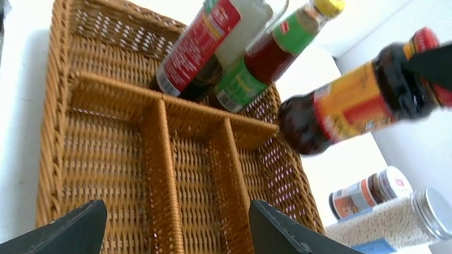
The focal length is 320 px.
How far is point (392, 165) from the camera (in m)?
0.73
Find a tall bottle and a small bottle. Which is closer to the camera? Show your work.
Tall bottle: at (236, 10), depth ≈ 26.9 cm
Small bottle: at (416, 219), depth ≈ 33.5 cm
Depths: 26.9 < 33.5
Answer: tall bottle
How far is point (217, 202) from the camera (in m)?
0.35
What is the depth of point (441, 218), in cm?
32.8
